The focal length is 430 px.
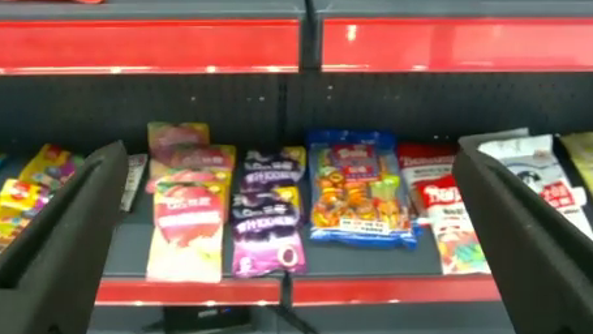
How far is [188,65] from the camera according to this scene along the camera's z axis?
13.01 inches

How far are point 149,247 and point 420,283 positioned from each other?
410mm

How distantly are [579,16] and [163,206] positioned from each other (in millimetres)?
548

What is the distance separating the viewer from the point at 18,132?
2.429 ft

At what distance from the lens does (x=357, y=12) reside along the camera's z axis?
1.095 feet

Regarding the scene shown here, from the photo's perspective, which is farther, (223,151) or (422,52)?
(223,151)

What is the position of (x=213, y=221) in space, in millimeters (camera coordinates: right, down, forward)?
(-129, 83, 644)

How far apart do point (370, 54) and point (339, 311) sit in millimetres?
792

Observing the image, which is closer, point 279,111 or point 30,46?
point 30,46

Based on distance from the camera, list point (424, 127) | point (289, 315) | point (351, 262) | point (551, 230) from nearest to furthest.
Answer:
point (551, 230) < point (351, 262) < point (424, 127) < point (289, 315)

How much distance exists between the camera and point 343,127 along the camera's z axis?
2.608 ft

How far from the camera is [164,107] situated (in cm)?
73.3

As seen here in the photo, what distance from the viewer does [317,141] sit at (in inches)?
30.26

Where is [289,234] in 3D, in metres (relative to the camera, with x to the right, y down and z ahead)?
(-0.013, 0.103, 0.652)

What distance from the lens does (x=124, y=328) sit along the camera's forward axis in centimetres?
92.1

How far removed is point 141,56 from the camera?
0.327 meters

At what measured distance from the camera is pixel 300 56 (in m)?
0.338

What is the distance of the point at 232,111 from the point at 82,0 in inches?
16.96

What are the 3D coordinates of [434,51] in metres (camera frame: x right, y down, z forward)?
(0.105, -0.088, 0.342)

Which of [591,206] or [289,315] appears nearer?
[591,206]

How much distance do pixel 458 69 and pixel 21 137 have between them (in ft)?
2.458

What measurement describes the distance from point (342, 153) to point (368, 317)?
0.462 meters

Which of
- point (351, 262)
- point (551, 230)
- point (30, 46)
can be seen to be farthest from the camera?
point (351, 262)
